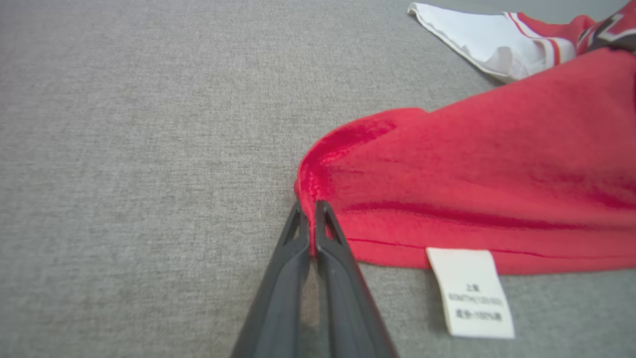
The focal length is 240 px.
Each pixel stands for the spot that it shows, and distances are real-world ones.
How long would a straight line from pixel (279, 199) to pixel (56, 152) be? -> That's roughly 9.9 cm.
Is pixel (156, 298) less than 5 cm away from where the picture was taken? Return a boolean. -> False
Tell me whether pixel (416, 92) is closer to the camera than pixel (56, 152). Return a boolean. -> False
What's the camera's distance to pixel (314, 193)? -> Roughly 10.5 cm.
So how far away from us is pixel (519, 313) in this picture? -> Pixel (519, 313) sits about 9.6 cm away.
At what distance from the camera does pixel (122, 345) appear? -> The depth is 7.3 cm.
